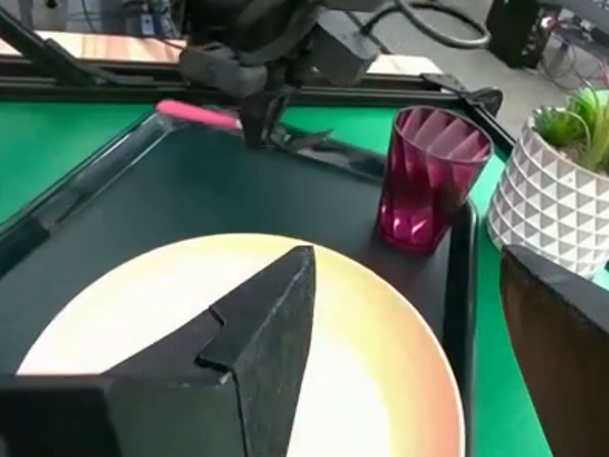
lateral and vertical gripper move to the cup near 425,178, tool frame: right by 3.3 centimeters, down by 8.4 centimeters
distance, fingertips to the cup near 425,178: 30.9 centimeters
